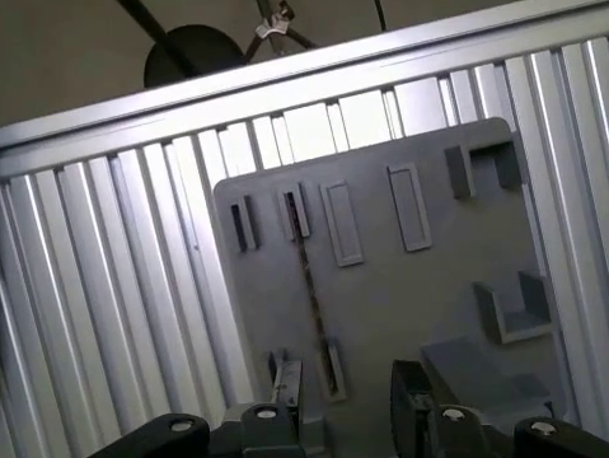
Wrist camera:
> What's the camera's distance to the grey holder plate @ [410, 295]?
around 0.345 metres
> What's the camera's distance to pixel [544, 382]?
around 0.347 metres
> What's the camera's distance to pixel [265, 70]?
around 0.346 metres
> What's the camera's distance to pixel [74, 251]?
around 0.357 metres
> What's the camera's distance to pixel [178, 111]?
around 0.351 metres
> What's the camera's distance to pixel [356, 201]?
around 0.341 metres
